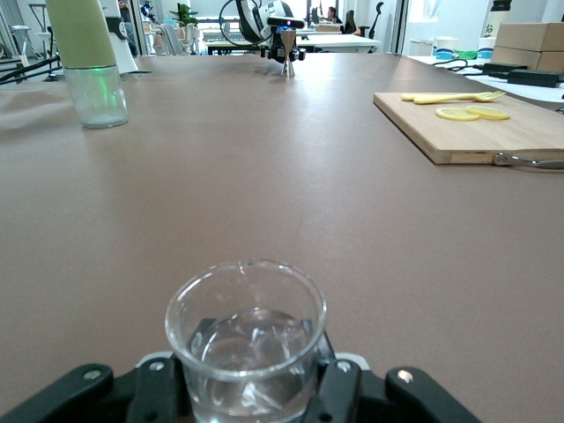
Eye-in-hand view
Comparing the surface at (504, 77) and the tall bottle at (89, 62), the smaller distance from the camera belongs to the tall bottle at (89, 62).
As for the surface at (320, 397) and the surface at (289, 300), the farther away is the surface at (289, 300).
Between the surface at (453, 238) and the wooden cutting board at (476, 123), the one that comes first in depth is the surface at (453, 238).
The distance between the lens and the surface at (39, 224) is 26.5cm.
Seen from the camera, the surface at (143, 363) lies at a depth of 11.6cm.
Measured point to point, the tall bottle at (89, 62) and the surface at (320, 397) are 53.2cm apart.
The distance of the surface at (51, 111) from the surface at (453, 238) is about 68.2cm.
